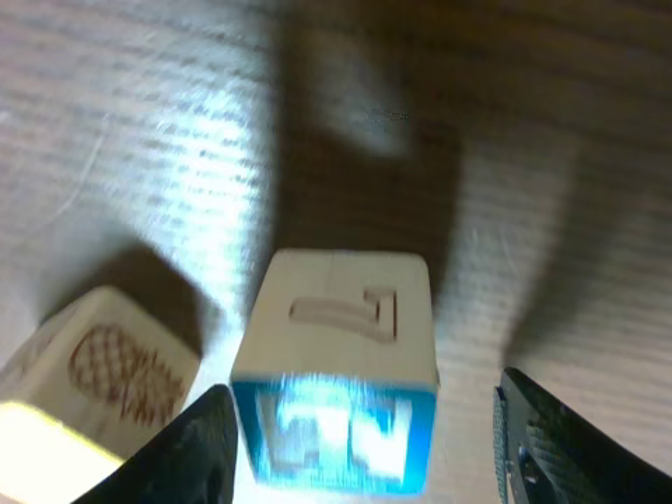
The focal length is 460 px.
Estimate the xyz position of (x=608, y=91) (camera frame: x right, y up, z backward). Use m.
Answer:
(0.039, 0.023, -0.064)

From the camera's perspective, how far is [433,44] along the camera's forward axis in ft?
0.206

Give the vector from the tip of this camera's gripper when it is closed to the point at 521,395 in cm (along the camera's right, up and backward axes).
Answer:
(3.0, 0.9, 1.5)

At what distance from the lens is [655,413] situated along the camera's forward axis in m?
0.103

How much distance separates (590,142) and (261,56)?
2.03 inches

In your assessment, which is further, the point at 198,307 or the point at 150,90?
the point at 198,307

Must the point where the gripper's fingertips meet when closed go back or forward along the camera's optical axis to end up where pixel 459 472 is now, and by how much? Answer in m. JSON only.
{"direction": "forward", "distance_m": 0.030}

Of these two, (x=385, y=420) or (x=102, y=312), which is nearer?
(x=385, y=420)

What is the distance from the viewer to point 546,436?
2.73 inches

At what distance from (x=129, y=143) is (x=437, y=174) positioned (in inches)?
2.02

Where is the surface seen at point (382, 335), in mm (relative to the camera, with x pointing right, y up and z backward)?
(7, -13, -69)

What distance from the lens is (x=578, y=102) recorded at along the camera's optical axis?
0.213 feet

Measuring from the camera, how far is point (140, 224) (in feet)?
0.283

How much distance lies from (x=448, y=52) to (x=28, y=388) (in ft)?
0.281

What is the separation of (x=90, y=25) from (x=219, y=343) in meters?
0.065

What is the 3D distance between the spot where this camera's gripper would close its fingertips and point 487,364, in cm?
3.2

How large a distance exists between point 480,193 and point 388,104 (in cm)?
2.2

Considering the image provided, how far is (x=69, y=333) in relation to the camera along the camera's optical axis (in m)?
0.088

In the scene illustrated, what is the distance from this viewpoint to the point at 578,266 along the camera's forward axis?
8.2 cm

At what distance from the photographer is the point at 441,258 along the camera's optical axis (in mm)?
84

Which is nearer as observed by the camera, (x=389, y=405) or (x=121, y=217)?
(x=389, y=405)

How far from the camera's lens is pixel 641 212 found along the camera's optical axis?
0.243 feet

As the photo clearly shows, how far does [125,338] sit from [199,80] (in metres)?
0.055

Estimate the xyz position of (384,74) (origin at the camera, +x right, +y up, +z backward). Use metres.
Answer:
(0.007, 0.026, -0.066)

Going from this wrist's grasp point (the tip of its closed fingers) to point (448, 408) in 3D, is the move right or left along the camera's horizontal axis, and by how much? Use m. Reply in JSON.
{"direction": "right", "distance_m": 0.024}
